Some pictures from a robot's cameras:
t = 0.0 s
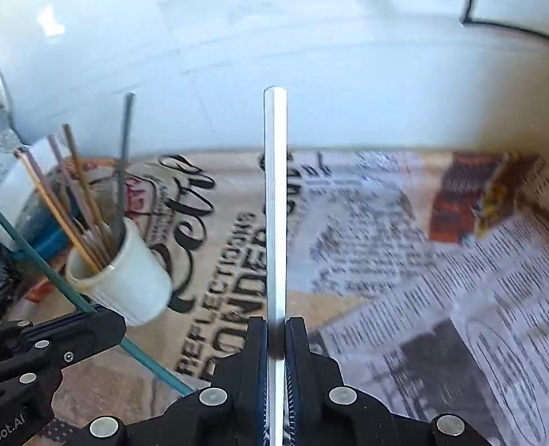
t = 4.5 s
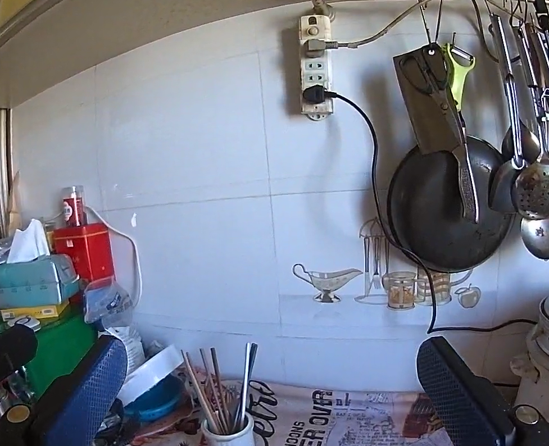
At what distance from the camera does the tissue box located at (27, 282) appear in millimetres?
610
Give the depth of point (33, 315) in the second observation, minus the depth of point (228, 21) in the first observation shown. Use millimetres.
302
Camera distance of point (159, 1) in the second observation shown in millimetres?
516
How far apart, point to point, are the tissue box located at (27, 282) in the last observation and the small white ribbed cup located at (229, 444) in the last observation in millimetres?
539
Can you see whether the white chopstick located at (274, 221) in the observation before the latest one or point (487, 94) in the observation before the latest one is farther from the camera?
point (487, 94) in the observation before the latest one
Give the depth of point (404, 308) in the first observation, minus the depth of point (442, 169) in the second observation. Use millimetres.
-197
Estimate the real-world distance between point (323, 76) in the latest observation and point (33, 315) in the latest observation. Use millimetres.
774
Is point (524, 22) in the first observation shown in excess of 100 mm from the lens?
Yes
